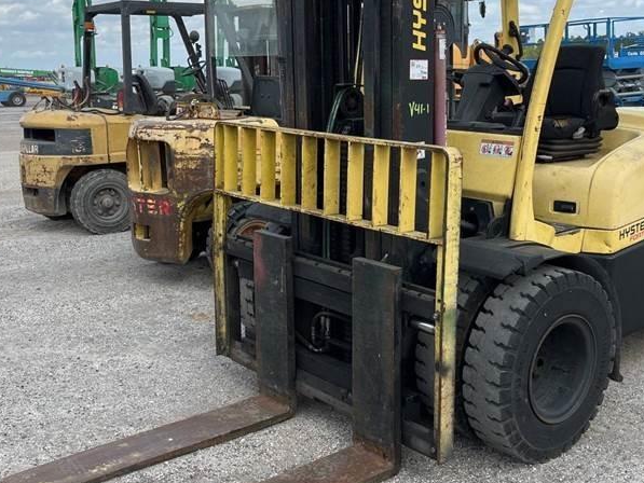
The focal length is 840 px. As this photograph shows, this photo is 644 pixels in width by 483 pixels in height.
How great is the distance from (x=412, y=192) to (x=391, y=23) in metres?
0.83

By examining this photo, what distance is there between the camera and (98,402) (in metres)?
4.82

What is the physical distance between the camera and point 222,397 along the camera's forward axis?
482 cm

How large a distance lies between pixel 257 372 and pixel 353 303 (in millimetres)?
1029

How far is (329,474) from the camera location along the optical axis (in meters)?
3.73

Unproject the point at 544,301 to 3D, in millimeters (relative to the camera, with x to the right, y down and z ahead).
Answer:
(979, 264, 3645)

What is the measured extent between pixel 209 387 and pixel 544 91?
2553mm

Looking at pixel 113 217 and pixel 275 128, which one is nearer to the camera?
pixel 275 128

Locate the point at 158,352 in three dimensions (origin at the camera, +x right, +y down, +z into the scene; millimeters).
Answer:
(-1068, 722, 5604)

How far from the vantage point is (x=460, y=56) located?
9.07 meters

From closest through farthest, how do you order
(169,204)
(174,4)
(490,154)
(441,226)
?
(441,226) < (490,154) < (169,204) < (174,4)

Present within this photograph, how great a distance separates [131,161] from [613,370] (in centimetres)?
440

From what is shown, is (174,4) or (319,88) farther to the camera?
(174,4)

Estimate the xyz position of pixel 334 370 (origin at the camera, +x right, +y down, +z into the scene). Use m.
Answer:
(0.07, 0.64, 4.22)

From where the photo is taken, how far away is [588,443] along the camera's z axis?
4053mm

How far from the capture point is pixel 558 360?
4.07 m

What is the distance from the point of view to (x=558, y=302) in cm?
373

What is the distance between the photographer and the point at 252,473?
390cm

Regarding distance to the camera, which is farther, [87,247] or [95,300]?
[87,247]

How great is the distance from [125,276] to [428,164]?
458 centimetres

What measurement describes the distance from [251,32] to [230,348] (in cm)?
351

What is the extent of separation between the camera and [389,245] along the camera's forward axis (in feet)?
13.2

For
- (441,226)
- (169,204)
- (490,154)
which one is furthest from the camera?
(169,204)
